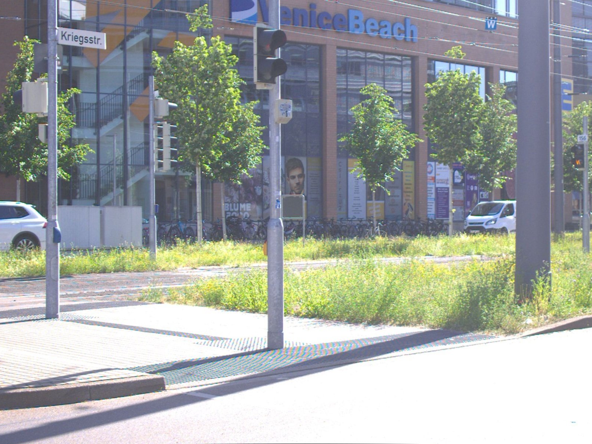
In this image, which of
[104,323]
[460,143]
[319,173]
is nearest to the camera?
[104,323]

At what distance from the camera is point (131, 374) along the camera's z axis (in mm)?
10093

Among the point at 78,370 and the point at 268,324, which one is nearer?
the point at 78,370

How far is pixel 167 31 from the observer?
2319 inches

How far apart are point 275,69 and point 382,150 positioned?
46.7 m

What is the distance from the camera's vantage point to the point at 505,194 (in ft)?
217

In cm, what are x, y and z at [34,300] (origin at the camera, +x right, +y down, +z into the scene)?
(-397, 119, 1924)

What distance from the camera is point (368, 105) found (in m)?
58.8

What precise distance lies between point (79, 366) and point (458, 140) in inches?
1331

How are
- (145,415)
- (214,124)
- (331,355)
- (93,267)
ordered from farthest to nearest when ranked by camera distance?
1. (214,124)
2. (93,267)
3. (331,355)
4. (145,415)

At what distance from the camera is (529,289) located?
16.2 meters

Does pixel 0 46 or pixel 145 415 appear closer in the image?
pixel 145 415

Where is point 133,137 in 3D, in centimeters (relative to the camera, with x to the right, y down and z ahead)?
(-764, -394, 5941)

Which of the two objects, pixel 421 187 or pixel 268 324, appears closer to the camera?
pixel 268 324

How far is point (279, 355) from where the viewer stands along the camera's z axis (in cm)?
1200

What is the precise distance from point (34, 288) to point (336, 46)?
49148 millimetres

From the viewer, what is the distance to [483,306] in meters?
14.8

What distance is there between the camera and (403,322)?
15.1m

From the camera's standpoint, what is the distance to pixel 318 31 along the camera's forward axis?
6818cm

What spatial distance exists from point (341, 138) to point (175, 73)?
34907 millimetres

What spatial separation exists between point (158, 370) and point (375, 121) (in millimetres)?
47959

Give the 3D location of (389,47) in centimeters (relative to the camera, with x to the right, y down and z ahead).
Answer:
(532, -983, 7182)

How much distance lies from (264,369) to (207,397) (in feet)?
4.53
